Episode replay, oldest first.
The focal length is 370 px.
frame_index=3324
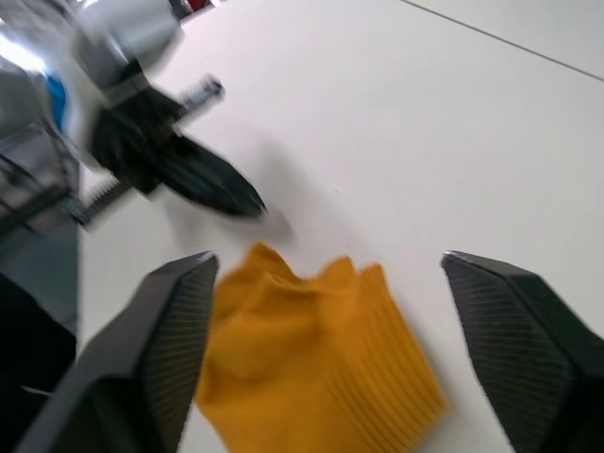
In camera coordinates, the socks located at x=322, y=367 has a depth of 17.0 cm.
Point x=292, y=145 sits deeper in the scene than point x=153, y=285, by 22.0 cm.
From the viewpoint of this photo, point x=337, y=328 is 17.6 cm away.
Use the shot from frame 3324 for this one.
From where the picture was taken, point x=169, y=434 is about 6.6 cm away.
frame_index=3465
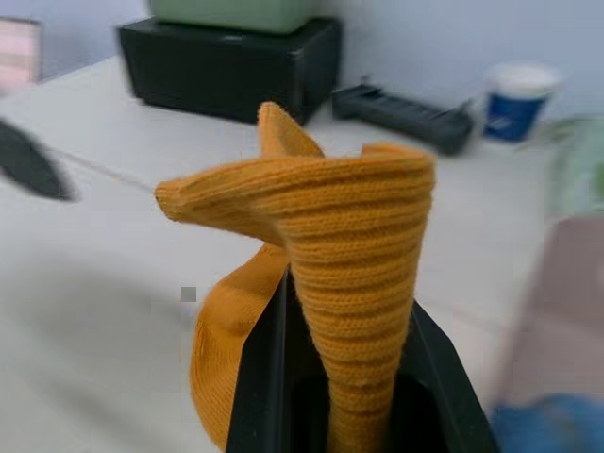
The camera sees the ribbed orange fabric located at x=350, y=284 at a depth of 5.4 cm.
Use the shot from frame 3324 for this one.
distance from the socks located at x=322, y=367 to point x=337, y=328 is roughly 1.9 cm
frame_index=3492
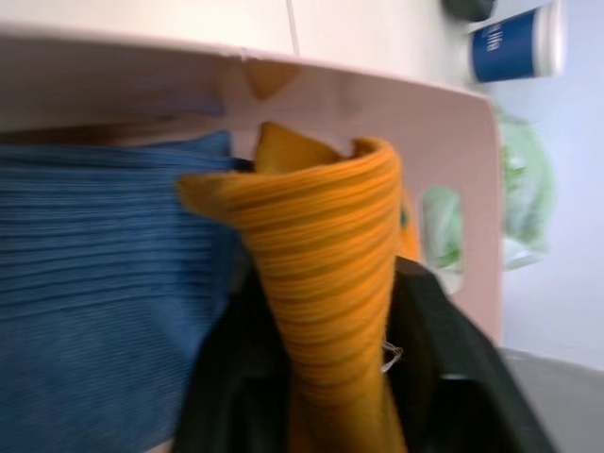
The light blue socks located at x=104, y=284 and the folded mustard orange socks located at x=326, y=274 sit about 8.1 cm from each other.
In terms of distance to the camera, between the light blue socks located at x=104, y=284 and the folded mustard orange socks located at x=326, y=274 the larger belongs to the light blue socks.
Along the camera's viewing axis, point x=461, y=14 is 40.3 cm out.
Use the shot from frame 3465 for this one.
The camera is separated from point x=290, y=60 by 48.0 cm.
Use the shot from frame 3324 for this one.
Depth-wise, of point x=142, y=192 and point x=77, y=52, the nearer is point x=77, y=52.
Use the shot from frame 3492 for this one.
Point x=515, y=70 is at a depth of 40.4 cm.
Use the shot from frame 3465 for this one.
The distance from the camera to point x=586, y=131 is 42.6 cm.
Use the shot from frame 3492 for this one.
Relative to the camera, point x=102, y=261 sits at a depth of 10.6 cm.
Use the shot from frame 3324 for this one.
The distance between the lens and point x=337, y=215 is 23.8 cm.
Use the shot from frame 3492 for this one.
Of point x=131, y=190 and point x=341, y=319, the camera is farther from point x=131, y=190.
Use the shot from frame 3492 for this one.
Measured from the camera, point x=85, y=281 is 10.4 cm away.
